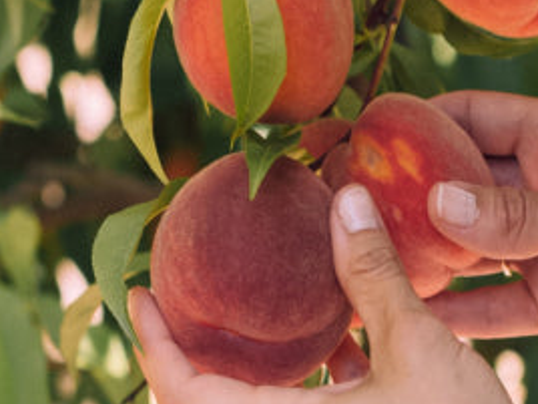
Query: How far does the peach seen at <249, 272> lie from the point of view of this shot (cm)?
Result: 54.2 cm
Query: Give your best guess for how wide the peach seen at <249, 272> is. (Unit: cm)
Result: 6.1 cm
